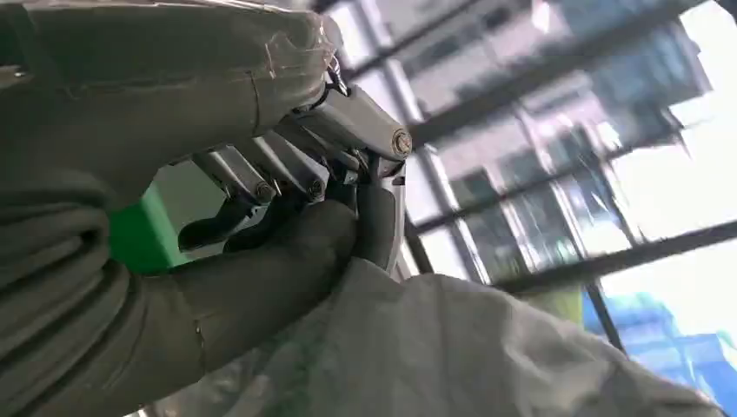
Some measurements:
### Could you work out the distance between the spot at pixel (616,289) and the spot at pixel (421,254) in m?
About 1.24 metres

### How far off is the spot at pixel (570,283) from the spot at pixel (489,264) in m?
About 0.51 metres

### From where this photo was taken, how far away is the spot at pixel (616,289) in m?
About 2.29 metres

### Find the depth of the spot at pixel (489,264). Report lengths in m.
About 2.58 metres

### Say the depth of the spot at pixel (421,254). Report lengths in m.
About 2.69 metres

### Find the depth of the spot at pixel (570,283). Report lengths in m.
About 2.37 metres

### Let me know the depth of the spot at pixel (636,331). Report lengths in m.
About 2.29 metres

